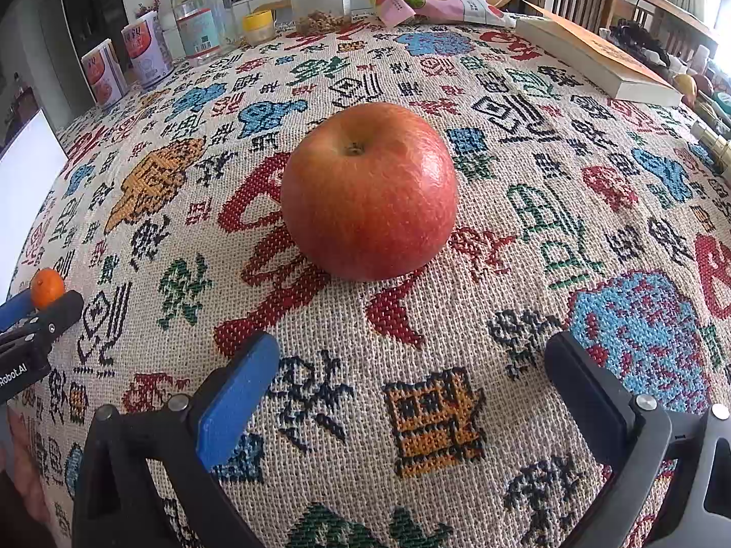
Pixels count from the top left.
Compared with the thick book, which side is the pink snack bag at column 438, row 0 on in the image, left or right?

left

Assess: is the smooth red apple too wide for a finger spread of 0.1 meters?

nope

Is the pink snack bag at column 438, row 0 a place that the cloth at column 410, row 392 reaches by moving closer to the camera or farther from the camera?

farther

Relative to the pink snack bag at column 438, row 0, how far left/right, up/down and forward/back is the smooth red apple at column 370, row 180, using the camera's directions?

left 0.048 meters, down 0.298 meters, back 0.225 meters

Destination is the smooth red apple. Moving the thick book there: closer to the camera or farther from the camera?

closer

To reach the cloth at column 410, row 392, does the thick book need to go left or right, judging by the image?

left

